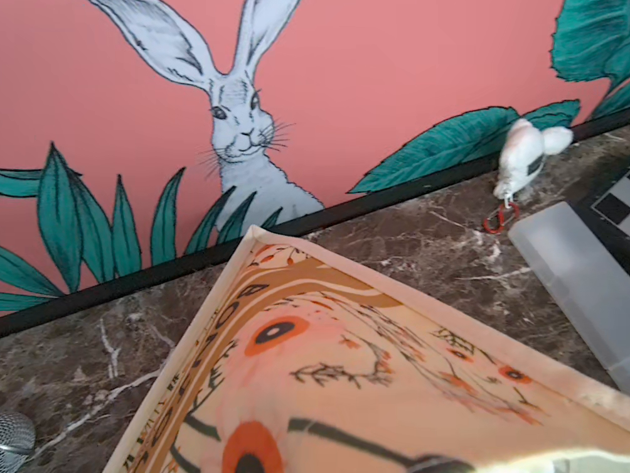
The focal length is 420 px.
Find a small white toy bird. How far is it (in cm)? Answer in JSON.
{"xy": [531, 143], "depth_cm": 48.3}
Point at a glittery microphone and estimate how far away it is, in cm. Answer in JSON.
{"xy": [4, 441], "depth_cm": 38.9}
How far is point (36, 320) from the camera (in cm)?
51.1
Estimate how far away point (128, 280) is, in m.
0.525
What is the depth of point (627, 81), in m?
0.562
